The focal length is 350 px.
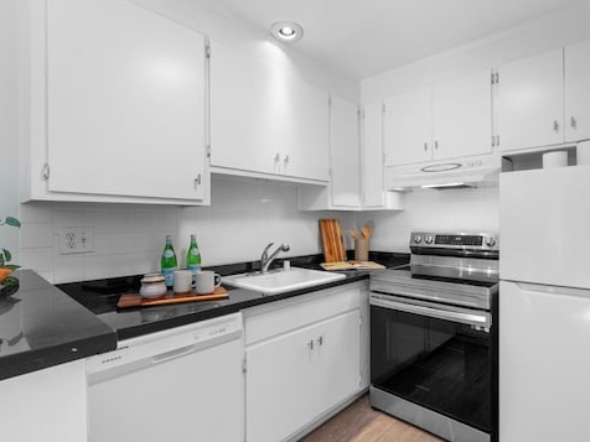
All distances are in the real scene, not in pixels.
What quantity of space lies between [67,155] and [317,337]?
1.47m

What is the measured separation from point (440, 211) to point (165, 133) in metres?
1.93

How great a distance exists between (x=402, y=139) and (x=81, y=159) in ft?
6.49

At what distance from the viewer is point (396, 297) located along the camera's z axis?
209 centimetres

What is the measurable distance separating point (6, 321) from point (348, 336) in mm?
1772

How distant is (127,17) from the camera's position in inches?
63.3

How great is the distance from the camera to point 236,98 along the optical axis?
199cm

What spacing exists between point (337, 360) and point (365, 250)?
1027 mm

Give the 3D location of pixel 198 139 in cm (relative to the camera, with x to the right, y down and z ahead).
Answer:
(-48, -42, 184)

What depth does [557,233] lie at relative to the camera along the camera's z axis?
145 cm

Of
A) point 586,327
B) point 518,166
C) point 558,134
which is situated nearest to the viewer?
point 586,327

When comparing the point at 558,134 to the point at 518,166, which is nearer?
the point at 558,134

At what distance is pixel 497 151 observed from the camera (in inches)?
79.3

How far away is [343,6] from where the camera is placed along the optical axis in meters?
1.89

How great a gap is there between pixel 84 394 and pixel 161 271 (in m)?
1.35

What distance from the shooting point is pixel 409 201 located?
8.99 feet

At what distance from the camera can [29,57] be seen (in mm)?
1417

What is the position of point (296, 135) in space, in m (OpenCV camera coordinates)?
(0.03, -0.57, 2.32)

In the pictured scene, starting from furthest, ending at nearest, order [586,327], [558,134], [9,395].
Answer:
1. [558,134]
2. [586,327]
3. [9,395]

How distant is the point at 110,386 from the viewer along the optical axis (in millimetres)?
1267

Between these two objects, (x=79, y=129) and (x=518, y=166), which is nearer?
(x=79, y=129)

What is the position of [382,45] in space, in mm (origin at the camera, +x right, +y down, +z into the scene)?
(597, -1184, 2279)

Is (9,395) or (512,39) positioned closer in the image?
(9,395)
